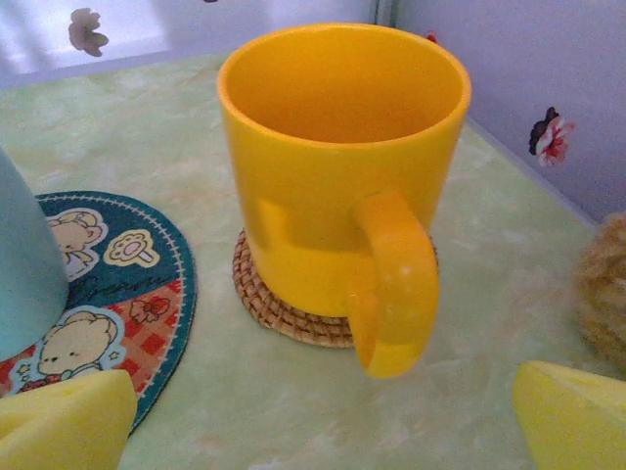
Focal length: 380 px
The light blue cup located at (33, 279): nearer than 0.079 m to the end effector's fingertips? True or false? -> false
The cartoon coaster located at (127, 318): nearer than 0.3 m to the end effector's fingertips? True or false? -> true
The woven coaster located at (309, 328): nearer than 0.17 m to the end effector's fingertips? True or false? -> true
The yellow cup located at (344, 115): nearer than 0.051 m to the end effector's fingertips? True or false? -> false
